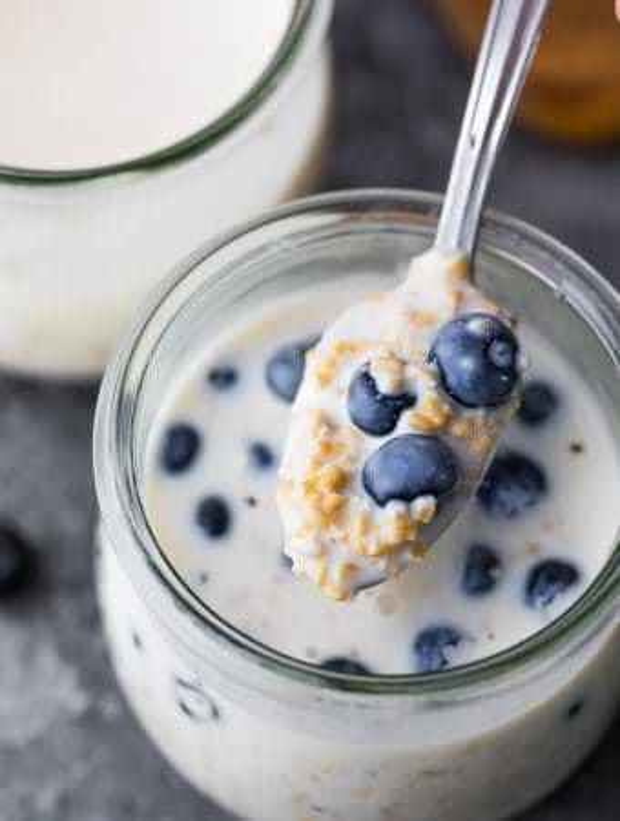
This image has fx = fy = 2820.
The depth of the blueberry located at x=411, y=469 is 39.6 centimeters.
The length of the blueberry located at x=411, y=469 is about 1.4 centimeters.
